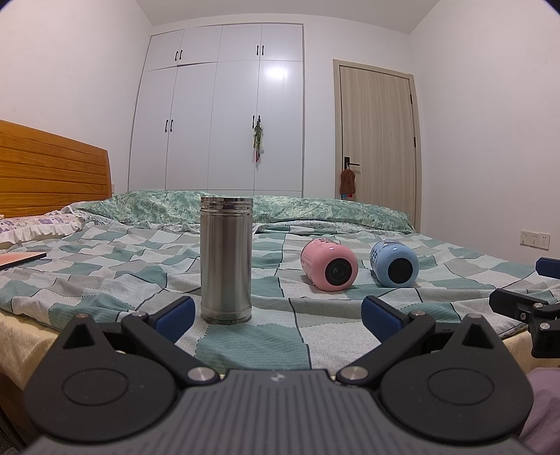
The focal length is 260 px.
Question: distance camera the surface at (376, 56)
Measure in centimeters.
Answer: 221 centimeters

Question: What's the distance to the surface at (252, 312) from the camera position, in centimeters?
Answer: 33 centimeters

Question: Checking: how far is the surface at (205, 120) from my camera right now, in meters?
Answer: 2.26 meters

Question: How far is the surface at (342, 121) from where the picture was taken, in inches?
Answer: 90 inches

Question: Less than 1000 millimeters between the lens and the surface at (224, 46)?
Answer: no

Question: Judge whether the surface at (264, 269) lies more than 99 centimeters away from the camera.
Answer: no

